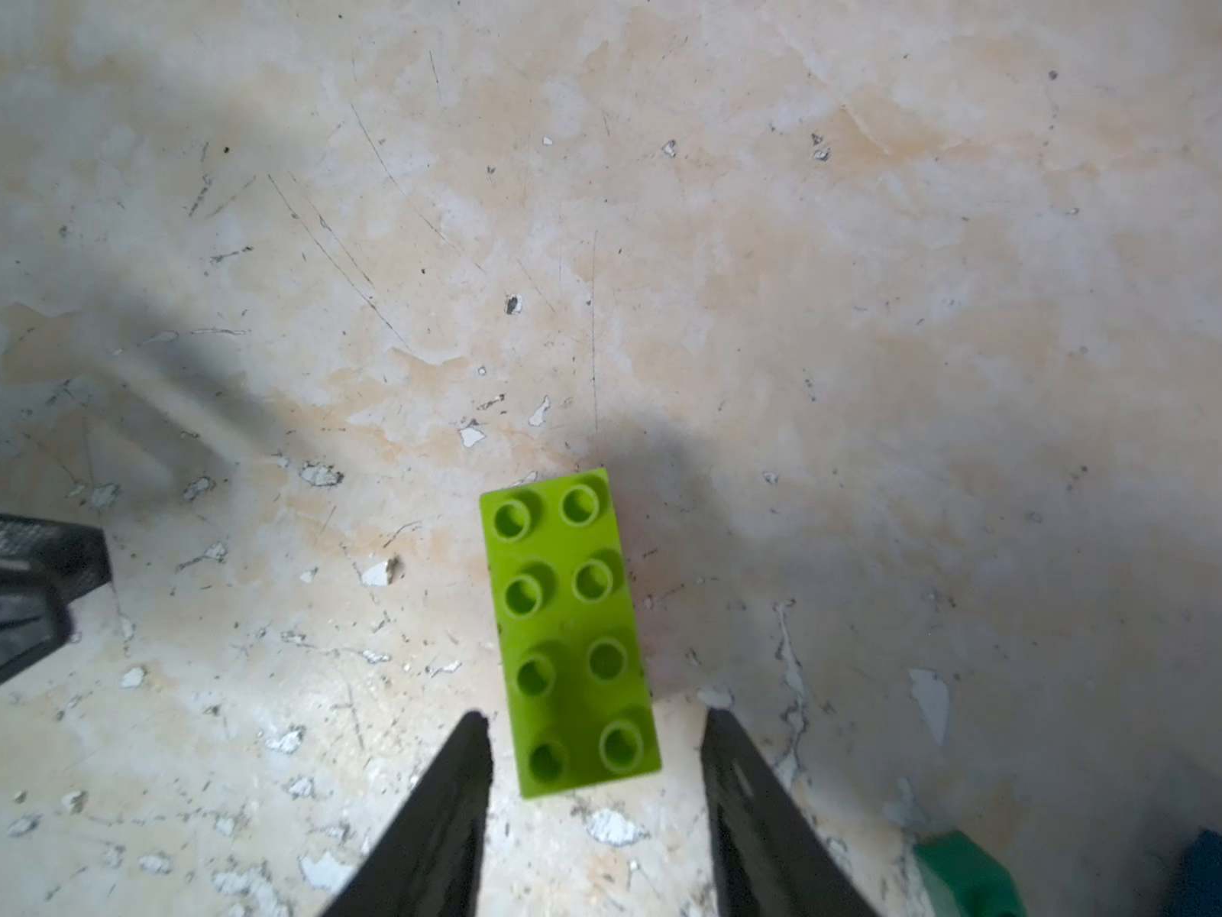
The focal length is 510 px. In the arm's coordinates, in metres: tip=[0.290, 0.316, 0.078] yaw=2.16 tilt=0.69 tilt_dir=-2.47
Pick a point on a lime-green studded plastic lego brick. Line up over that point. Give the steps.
Lime-green studded plastic lego brick: pixel (567, 627)
Where the gripper would land: (587, 720)
Gap right in the picture ≈ -0.004 m
Gap up in the picture ≈ 0.017 m
Picture right, in the arm's axes = (cos(yaw), sin(yaw)) = (cos(2.16), sin(2.16)) = (-0.556, 0.831)
Picture up, in the arm's axes = (-sin(yaw), cos(yaw)) = (-0.831, -0.556)
Move = gap right · picture right + gap up · picture up = -0.004 · (-0.556, 0.831) + 0.017 · (-0.831, -0.556) = (-0.012, -0.013) m
New position = tip + move = (0.290, 0.316) + (-0.012, -0.013) = (0.278, 0.303) m
Distance to move = √((-0.012)² + (-0.013)²) = 0.018 m
Lined up to begin with (within 0.02 m)? 0.018 < 0.02, so yes
